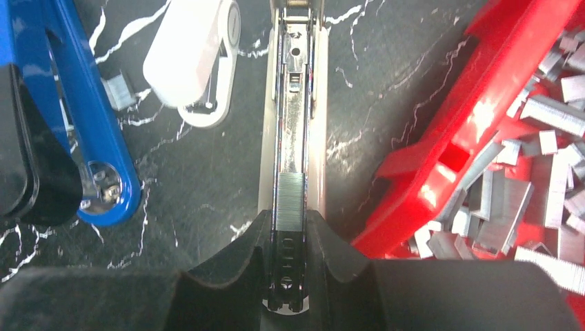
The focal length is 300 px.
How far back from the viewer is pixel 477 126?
86 mm

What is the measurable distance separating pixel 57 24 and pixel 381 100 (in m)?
0.183

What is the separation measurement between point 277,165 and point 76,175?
0.088 m

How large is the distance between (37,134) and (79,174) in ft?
0.073

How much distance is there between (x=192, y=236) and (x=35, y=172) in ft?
0.253

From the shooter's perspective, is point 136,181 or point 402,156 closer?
point 402,156

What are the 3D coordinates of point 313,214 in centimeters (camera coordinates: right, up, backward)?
(0.9, -2.0, -13.3)

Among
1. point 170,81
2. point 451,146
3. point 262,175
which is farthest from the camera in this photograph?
point 262,175

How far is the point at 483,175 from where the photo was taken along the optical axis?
0.155m

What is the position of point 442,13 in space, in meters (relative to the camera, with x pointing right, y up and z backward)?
(0.082, 0.086, -0.163)

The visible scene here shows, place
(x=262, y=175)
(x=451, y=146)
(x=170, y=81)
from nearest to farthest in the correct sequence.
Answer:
1. (x=451, y=146)
2. (x=170, y=81)
3. (x=262, y=175)

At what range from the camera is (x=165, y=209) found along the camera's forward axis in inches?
6.56

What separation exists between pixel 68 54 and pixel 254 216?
0.445 feet

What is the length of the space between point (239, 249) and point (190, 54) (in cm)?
8.2

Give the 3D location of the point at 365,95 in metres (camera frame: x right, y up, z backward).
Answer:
(0.040, 0.040, -0.163)

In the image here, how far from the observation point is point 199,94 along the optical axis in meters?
0.131

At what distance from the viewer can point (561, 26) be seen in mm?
86

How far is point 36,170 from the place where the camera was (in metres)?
0.111

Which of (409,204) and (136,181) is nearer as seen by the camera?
(409,204)

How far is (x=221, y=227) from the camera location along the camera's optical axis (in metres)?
0.165

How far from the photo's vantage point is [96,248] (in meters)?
0.168

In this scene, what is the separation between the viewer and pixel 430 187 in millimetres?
84

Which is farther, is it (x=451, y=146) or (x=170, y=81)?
(x=170, y=81)
